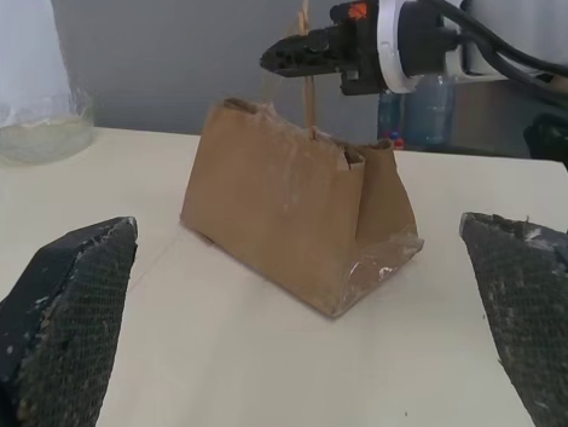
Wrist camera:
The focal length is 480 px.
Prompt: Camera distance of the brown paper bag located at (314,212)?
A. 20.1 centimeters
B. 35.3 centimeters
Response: B

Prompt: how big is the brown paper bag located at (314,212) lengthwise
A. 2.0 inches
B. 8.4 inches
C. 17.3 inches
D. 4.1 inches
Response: B

